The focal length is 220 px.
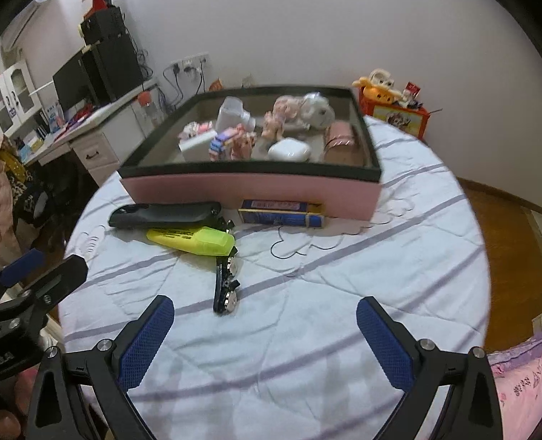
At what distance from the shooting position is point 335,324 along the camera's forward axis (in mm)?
142

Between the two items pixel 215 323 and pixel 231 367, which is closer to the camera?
pixel 231 367

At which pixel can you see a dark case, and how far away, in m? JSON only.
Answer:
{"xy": [164, 213], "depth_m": 0.202}

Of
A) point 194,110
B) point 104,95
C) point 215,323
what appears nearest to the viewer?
point 215,323

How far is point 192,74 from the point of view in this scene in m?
0.985

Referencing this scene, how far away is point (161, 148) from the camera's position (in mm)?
288

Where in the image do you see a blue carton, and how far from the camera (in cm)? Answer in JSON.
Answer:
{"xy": [280, 212], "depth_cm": 19.7}

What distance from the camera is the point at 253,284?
171 mm

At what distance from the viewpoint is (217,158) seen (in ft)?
0.743

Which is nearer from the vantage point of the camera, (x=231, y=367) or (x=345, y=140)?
(x=231, y=367)

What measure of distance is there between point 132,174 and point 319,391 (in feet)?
0.889

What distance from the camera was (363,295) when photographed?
0.154 meters

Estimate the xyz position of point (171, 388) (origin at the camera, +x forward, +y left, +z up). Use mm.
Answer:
(115, 73, -123)

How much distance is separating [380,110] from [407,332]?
1012 mm

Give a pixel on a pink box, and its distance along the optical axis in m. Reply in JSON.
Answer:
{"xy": [249, 191], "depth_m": 0.203}

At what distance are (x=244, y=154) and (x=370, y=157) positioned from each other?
13.5 centimetres

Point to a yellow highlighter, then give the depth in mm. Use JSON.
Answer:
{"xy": [193, 239], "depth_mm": 182}

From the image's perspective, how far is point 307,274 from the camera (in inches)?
6.76

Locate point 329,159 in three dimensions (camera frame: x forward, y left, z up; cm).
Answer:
(22.3, -6.2, 6.5)

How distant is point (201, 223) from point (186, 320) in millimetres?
83

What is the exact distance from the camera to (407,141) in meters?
0.287
